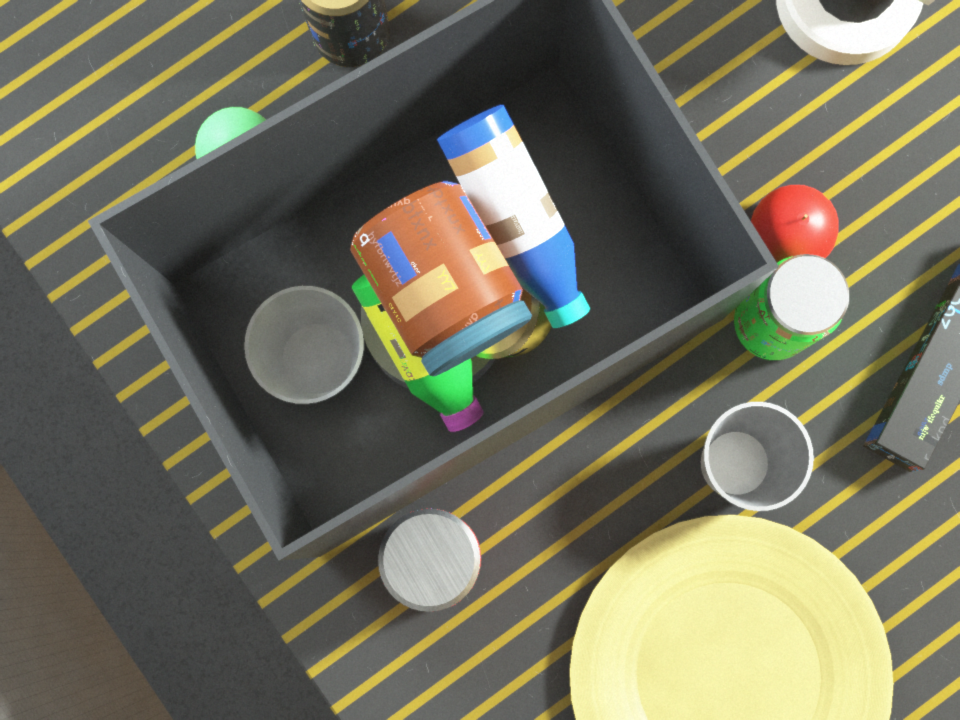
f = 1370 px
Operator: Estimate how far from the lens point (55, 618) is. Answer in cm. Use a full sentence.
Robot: Point (55, 618) has a depth from the camera of 155.3 cm.
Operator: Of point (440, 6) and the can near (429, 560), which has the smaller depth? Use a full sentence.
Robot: Comparing how far point (440, 6) and the can near (429, 560) are from the camera, the nearer is the can near (429, 560).
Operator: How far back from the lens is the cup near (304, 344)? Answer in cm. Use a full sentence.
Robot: The z-distance from the camera to the cup near (304, 344) is 111.9 cm.
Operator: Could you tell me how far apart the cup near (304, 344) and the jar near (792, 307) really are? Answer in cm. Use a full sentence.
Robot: The cup near (304, 344) and the jar near (792, 307) are 39.0 cm apart.
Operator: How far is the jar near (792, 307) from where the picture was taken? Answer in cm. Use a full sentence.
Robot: The distance between the lens and the jar near (792, 307) is 99.7 cm.
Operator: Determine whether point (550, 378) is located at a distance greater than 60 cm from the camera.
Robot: yep
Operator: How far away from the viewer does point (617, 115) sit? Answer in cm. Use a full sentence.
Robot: Point (617, 115) sits 106.1 cm from the camera.
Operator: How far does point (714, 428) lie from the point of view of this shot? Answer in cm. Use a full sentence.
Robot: The camera sees point (714, 428) at a depth of 101.8 cm.
